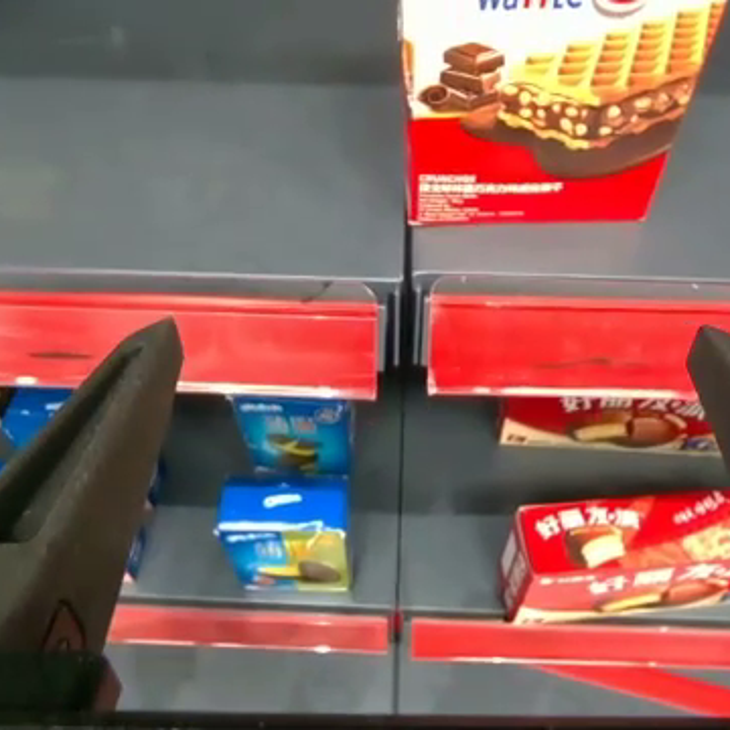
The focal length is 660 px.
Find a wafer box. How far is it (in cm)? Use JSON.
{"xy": [550, 82], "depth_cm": 21.8}
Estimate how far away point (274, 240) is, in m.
0.263
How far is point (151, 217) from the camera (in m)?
0.273
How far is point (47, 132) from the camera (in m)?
0.309
